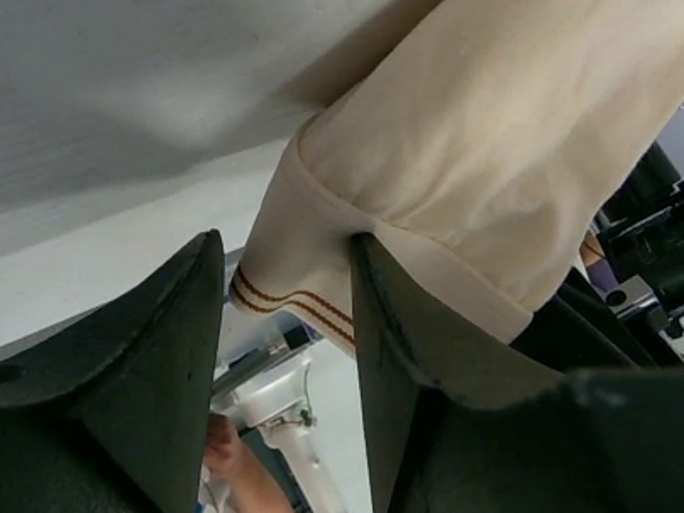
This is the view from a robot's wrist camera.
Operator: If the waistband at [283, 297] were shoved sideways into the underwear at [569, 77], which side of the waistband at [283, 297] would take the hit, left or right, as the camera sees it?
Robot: right
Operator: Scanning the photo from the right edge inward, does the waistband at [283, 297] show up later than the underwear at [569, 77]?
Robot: yes
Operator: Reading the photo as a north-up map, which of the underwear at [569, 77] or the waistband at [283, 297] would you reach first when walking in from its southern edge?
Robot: the waistband
